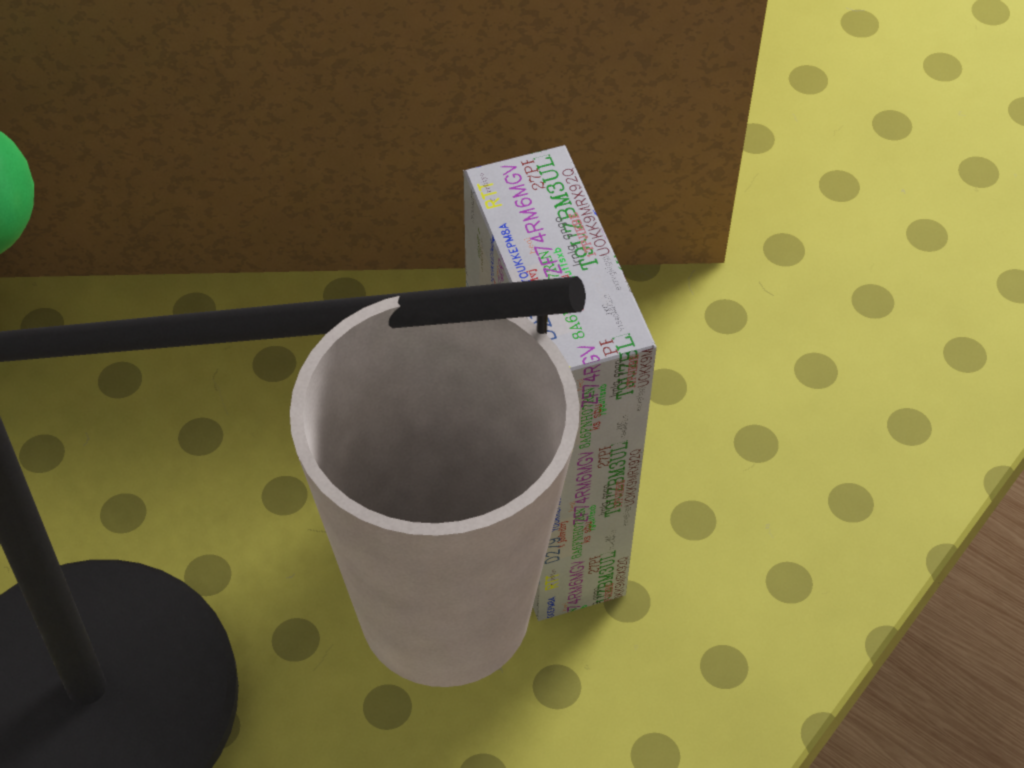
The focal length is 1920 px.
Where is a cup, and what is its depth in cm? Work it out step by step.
Location: (437, 462)
Endpoints: (298, 456), (553, 521)
Size in the image = sqrt((553 - 298)^2 + (521 - 456)^2) = 263 px
Real size ≈ 6.3 cm
Depth = focal length * real size / size in the image = 1920 * 6.3 / 263 = 46.0 cm
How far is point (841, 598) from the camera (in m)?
0.759
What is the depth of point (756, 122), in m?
0.895
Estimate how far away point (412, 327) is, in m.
0.464
